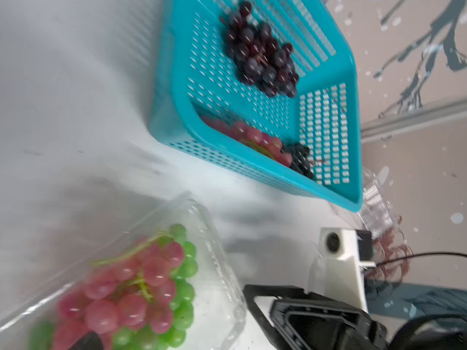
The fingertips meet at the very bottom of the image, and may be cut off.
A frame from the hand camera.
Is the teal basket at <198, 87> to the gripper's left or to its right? left
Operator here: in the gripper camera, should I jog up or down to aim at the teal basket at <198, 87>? up
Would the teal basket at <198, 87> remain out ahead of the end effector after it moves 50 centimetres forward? no
